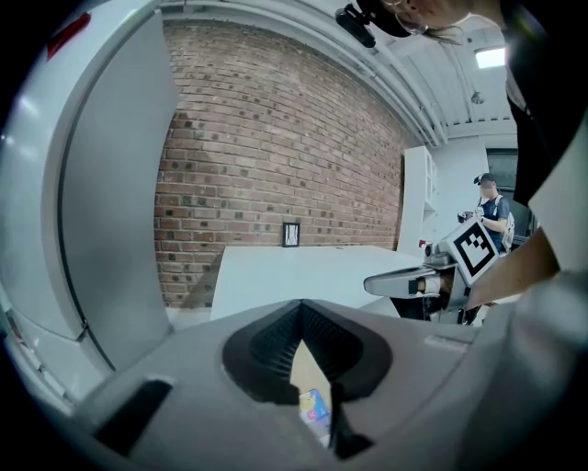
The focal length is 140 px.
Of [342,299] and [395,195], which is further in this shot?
[395,195]

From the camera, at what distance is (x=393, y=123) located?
130.8cm

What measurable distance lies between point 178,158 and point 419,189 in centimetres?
209.9

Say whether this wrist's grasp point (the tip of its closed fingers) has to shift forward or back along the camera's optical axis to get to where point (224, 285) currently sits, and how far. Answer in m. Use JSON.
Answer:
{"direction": "forward", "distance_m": 0.223}

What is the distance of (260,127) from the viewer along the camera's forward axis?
2.240 feet

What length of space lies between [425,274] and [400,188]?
1.816 metres

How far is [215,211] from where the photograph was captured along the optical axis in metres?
0.658

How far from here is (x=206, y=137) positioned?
1.854 ft

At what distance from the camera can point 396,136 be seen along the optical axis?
1.349 meters

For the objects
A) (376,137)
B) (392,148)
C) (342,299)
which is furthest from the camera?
(392,148)

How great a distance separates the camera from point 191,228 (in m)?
0.612

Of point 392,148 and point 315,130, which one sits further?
point 392,148

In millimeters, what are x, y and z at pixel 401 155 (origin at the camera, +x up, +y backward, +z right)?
(1002, -1433, 1346)

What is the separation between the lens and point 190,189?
1.911ft

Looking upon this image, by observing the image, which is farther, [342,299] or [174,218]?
[174,218]

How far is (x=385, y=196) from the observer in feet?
4.321

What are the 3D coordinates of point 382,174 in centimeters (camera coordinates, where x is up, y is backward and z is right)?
(60.2, -125.3, 86.7)

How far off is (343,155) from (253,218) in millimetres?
832

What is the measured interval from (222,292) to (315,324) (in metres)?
0.308

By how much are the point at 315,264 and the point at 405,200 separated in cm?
151.5

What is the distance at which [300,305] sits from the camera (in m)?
0.100

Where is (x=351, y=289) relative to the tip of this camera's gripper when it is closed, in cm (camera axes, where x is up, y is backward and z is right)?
(-12.3, -28.3, 15.2)

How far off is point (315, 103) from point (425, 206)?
67.52 inches

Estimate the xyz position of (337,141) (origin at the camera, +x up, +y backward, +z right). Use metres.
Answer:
(0.707, -0.941, 0.297)

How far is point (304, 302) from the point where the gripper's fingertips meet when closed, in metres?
0.010

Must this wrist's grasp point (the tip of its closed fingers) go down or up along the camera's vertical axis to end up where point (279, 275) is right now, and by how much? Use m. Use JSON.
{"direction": "down", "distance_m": 0.092}

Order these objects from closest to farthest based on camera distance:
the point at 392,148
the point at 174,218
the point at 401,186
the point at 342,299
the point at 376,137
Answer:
the point at 342,299
the point at 174,218
the point at 376,137
the point at 392,148
the point at 401,186
